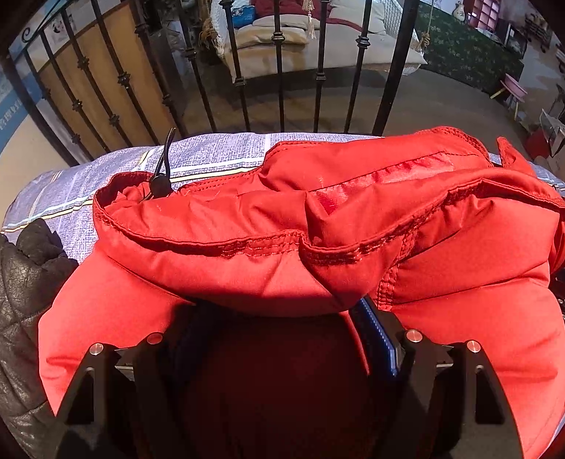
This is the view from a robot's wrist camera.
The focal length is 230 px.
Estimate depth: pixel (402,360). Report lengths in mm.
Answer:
62 mm
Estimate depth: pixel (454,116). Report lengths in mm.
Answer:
1023 mm
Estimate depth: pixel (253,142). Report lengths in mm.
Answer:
254 mm
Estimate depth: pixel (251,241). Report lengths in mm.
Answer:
96 mm
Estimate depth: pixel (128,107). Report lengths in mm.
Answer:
525 mm
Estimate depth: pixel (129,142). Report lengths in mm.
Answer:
650 mm
